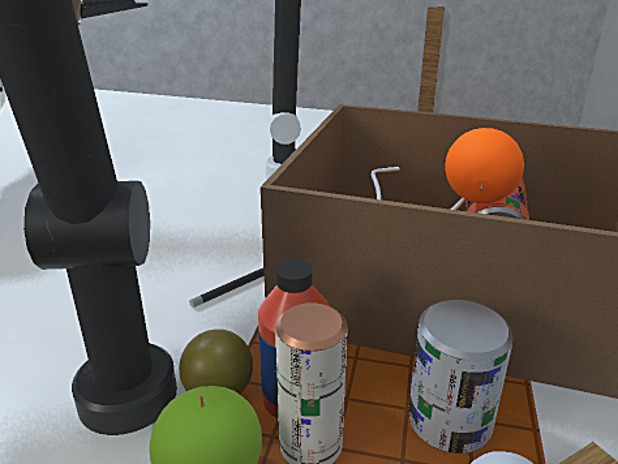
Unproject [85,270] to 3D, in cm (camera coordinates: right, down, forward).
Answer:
(-16.9, 2.9, 41.4)

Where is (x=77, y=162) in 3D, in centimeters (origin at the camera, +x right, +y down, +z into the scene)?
(-15.3, -4.6, 36.0)

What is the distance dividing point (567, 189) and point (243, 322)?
46.5 centimetres

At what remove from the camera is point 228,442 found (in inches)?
15.36

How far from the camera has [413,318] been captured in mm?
538

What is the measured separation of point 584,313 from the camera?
0.478 meters

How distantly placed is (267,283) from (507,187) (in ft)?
0.902

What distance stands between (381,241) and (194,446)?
23.8 centimetres

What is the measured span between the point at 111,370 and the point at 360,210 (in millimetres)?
256

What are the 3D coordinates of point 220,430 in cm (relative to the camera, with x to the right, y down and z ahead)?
(-6.2, 14.1, 39.2)

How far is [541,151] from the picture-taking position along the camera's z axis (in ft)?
2.317

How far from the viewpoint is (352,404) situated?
19.92 inches

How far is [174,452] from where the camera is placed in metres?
0.386

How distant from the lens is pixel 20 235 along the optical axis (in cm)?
78.3

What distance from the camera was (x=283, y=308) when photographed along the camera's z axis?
443 millimetres

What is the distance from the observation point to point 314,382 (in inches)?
15.50
